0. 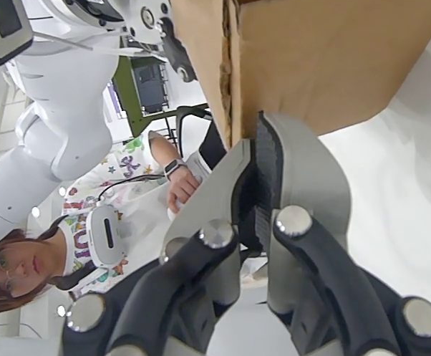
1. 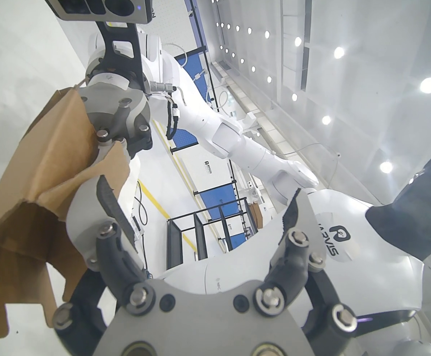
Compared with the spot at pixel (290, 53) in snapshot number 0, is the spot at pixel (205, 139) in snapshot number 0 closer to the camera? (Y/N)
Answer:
N
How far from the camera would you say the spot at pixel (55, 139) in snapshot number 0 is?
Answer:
Approx. 19.4 inches
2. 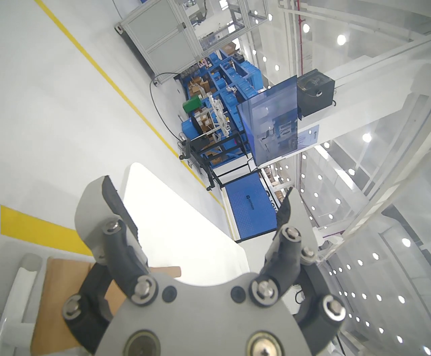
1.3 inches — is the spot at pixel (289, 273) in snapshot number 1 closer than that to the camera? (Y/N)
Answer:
N
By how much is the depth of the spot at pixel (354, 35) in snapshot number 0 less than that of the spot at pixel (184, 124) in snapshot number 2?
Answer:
123.4 inches
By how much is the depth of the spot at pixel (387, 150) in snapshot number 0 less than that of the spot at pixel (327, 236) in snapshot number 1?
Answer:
6.8 inches
